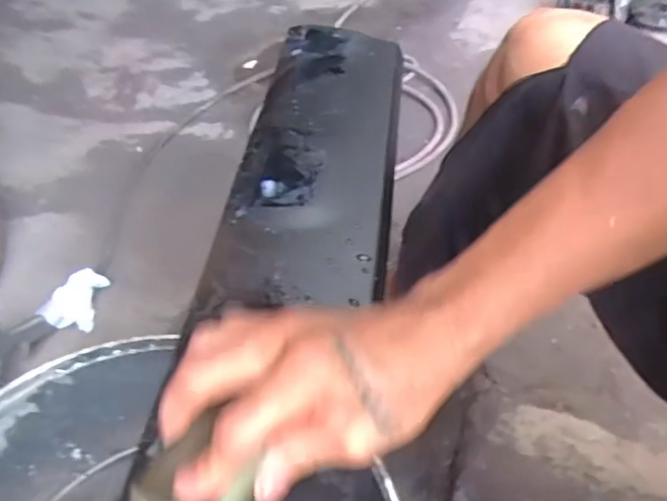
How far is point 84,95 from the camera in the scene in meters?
1.319

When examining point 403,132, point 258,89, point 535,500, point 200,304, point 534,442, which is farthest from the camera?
point 258,89

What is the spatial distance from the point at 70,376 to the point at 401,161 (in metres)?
0.806

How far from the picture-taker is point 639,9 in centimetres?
139.2

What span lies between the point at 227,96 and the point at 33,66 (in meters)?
0.466

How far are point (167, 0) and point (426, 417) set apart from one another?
5.227ft

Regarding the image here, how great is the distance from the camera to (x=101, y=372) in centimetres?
42.9

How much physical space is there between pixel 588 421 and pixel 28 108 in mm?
1197

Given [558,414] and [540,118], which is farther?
[558,414]

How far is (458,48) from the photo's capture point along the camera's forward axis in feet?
4.653

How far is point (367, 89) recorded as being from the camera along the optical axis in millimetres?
612

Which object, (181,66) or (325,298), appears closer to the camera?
(325,298)

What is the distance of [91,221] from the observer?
1052mm

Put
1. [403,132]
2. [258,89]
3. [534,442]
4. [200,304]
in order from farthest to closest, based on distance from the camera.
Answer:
[258,89], [403,132], [534,442], [200,304]

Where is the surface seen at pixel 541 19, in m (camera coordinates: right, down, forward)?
(0.163, -0.181, 0.473)

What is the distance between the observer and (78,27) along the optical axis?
4.890 feet

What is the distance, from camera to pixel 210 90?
4.374 feet

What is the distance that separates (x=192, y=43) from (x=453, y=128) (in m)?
0.691

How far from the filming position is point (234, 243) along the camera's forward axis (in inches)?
17.79

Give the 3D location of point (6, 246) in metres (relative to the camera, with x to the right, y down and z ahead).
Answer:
(-0.525, -0.006, 0.969)

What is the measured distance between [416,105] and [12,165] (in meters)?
0.802

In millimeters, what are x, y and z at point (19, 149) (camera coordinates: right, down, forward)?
(-625, -201, 1201)

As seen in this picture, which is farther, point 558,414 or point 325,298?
point 558,414
